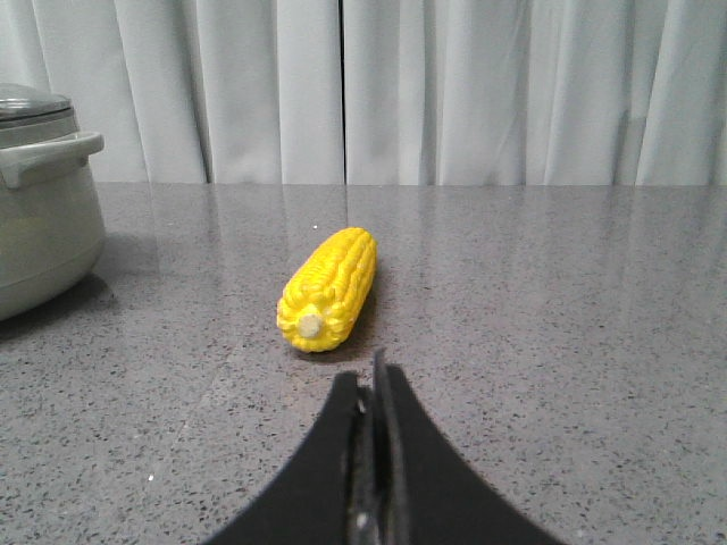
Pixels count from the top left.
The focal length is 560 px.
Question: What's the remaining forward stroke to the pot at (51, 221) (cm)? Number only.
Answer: 26.9

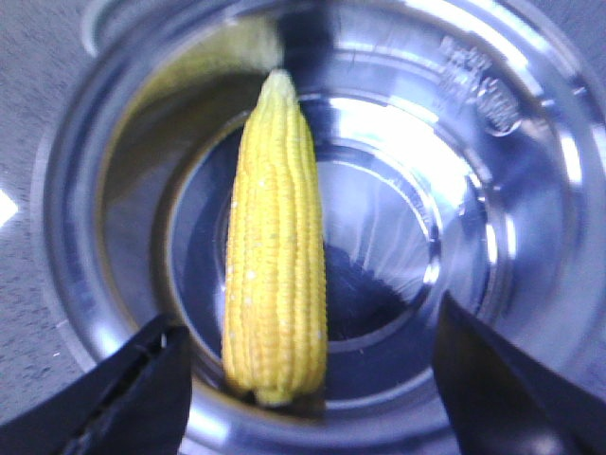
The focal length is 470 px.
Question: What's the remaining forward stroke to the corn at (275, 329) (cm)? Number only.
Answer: 7.3

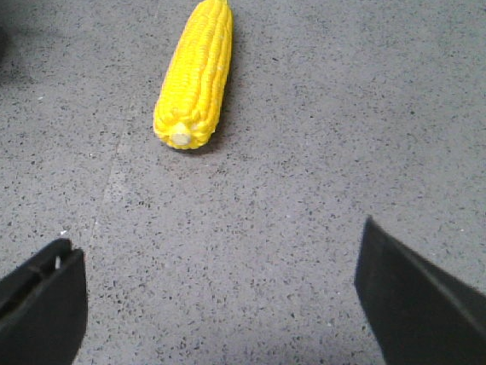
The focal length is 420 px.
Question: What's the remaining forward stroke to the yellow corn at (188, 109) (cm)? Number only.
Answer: 18.8

